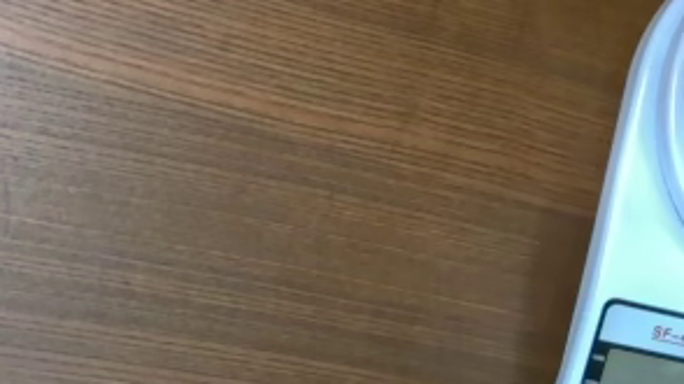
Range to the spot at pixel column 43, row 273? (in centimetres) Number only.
28.8
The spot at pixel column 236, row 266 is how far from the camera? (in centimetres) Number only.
29.3
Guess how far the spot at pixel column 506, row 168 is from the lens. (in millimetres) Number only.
302
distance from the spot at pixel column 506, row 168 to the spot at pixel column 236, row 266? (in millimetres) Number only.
114
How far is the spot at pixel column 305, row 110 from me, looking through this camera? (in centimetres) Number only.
29.7
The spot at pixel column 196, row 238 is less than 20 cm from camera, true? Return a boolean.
False
